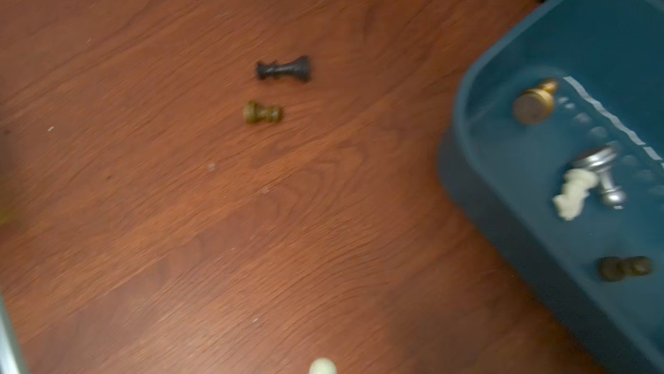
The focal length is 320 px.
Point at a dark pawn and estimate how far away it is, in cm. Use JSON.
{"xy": [299, 68], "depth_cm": 25.4}
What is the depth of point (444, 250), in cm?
23.2
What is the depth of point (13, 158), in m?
0.251
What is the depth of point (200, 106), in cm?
26.2
